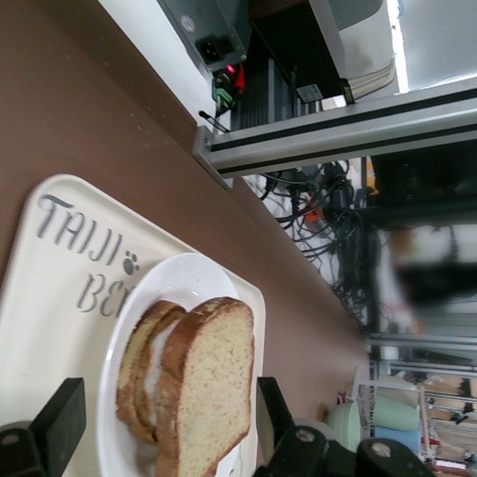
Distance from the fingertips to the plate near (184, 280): 19 cm.
